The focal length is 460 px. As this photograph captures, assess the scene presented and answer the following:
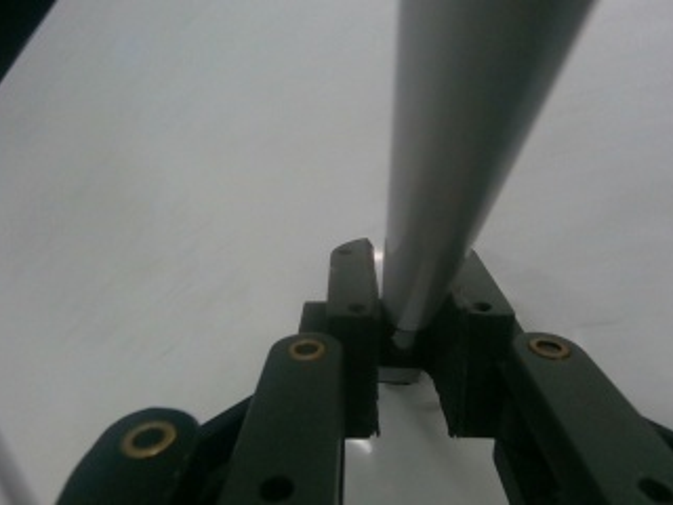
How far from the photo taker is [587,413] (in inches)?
2.19

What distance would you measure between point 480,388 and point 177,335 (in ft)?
0.37

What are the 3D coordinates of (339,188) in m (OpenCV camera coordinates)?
(0.001, -0.020, 0.145)

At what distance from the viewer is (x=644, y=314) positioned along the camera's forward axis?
94 mm

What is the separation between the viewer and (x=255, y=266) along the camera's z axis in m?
0.15

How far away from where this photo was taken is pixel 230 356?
0.466 feet

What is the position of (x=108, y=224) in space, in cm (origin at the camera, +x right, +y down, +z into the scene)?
(-9.6, -1.2, 19.6)

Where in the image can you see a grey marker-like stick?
(461, 125)

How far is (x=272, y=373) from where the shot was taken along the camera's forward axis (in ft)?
0.22

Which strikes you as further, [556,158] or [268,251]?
[268,251]

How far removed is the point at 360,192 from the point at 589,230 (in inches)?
2.55

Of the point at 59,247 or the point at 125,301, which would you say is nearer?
the point at 125,301

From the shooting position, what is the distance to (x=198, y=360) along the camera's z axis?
0.15 metres

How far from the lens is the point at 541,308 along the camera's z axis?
0.10 metres

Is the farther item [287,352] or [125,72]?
[125,72]

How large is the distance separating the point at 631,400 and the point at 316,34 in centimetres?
15.8

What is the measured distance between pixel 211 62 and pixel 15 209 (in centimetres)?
12.9

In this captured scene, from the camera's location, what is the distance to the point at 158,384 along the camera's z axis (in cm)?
15.2
